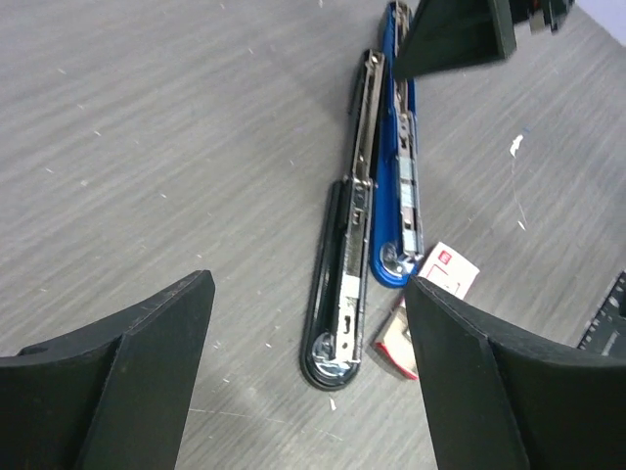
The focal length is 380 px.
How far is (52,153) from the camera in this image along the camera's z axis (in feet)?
0.890

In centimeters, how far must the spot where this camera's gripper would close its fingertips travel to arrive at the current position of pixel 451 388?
6.7

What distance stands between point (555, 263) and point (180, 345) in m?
0.344

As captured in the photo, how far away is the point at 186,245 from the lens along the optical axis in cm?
27.0

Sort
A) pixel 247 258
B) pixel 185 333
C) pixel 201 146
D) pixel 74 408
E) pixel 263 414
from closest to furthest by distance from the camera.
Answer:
pixel 74 408 < pixel 185 333 < pixel 263 414 < pixel 247 258 < pixel 201 146

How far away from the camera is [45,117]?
27.9 centimetres

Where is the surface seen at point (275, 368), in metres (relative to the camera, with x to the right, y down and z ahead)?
(-0.025, 0.088, 0.254)

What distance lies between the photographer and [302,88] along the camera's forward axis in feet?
1.136

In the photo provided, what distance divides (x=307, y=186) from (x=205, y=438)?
19.1 centimetres

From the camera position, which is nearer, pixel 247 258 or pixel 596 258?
pixel 247 258

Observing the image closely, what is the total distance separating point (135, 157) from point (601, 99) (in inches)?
20.06

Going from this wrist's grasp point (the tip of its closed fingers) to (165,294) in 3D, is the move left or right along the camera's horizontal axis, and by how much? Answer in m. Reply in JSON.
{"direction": "left", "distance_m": 0.042}

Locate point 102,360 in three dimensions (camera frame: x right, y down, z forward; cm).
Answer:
(-3.9, 2.3, 7.1)

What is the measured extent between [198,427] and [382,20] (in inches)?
16.35

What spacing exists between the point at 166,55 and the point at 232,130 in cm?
9.1

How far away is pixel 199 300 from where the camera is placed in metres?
0.131

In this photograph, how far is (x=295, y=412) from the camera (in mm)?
247

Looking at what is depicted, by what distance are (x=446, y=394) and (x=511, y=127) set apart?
0.368m

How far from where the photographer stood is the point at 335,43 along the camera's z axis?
377mm

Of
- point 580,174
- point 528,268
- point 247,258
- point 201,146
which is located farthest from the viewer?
point 580,174

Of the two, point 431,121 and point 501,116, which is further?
point 501,116

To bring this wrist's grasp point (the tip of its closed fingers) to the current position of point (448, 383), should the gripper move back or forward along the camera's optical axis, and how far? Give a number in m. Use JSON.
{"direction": "back", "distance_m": 0.048}

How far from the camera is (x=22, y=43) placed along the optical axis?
11.68 inches

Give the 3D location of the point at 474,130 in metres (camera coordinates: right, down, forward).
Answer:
(0.161, -0.105, 0.378)

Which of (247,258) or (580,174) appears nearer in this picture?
(247,258)

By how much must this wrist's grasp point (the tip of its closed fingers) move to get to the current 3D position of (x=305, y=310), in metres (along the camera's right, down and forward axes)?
(-0.003, 0.036, 0.123)

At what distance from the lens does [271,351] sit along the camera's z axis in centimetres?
25.7
